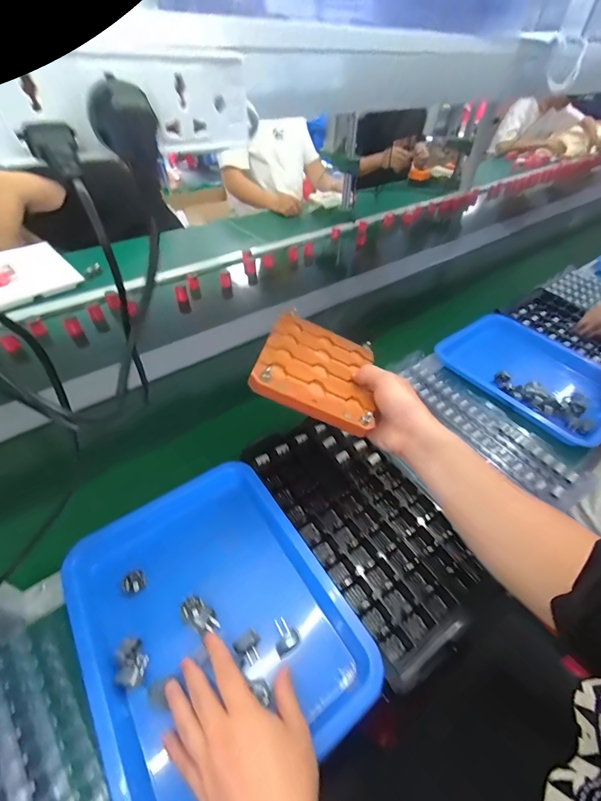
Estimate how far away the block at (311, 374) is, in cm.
44.8
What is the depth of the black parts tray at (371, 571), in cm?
50.3
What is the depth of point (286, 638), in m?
0.393
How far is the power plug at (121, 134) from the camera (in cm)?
20.9
